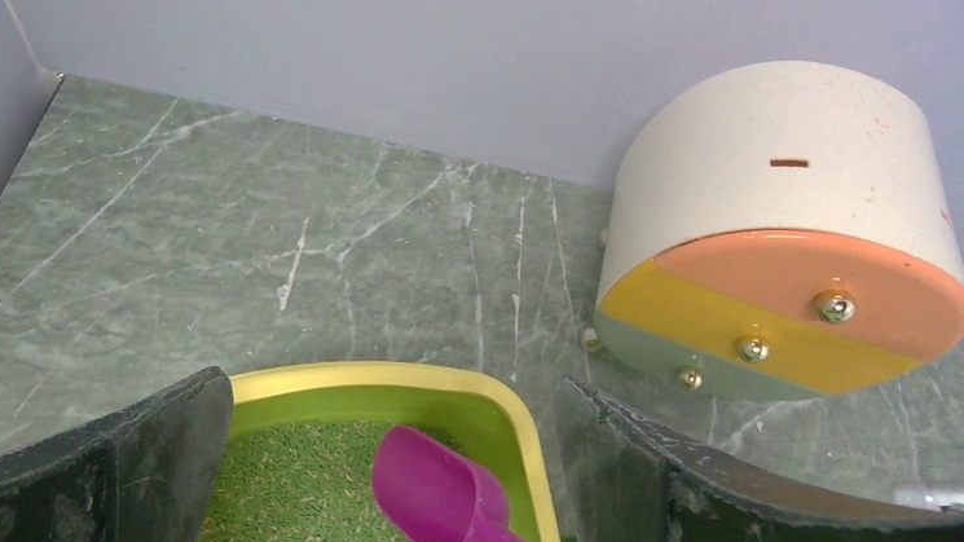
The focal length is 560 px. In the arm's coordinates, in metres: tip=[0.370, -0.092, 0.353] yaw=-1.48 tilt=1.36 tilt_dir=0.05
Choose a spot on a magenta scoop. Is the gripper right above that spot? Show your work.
Magenta scoop: at (440, 494)
Where the gripper would land: (328, 520)
Error right in the picture ≈ 0.057 m
Error up in the picture ≈ 0.001 m
Picture right, in the arm's axes = (cos(yaw), sin(yaw)) = (cos(-1.48), sin(-1.48)) = (0.091, -0.996)
Picture up, in the arm's axes = (-sin(yaw), cos(yaw)) = (0.996, 0.091)
Move = error right × picture right + error up × picture up = 0.057 × (0.091, -0.996) + 0.001 × (0.996, 0.091) = (0.006, -0.057) m
Target = tip + move = (0.370, -0.092) + (0.006, -0.057) = (0.376, -0.149) m
Distance to move = √(0.006² + (-0.057)²) = 0.057 m
Lined up (within 0.02 m)? 0.057 ≥ 0.02, so no
